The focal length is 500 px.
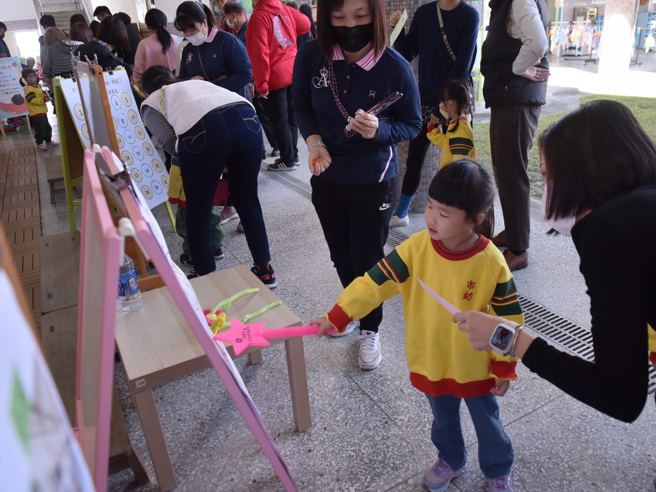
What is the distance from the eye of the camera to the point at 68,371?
1.85m

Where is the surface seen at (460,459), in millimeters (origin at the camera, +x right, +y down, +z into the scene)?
(437, 704, 1636)

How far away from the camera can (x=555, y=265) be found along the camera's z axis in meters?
3.08

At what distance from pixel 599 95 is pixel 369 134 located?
5.93 meters

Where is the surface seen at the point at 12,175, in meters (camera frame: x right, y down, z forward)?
(-3.88, -0.87, 6.22)

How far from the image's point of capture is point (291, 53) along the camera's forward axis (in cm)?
482

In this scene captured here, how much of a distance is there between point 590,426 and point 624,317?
1.15m

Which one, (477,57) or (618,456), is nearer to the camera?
(618,456)

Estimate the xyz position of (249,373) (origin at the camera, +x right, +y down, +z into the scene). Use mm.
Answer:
(-366, 596, 2340)

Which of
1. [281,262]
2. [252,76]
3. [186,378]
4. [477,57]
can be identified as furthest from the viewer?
[477,57]

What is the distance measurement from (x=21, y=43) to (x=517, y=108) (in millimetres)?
23510

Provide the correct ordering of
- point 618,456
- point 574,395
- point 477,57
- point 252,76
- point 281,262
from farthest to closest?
point 477,57, point 252,76, point 281,262, point 618,456, point 574,395

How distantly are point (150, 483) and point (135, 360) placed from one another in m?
0.50

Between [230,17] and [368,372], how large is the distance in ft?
15.3

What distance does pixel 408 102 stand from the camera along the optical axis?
2.03m

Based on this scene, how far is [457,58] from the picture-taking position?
305cm

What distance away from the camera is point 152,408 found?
1619 millimetres

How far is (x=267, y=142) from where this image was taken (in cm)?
686

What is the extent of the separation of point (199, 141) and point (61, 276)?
993 millimetres

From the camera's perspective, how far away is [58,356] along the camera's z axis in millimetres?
1922

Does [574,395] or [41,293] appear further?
[41,293]

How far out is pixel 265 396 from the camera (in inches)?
85.7

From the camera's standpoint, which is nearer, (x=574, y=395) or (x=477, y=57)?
(x=574, y=395)
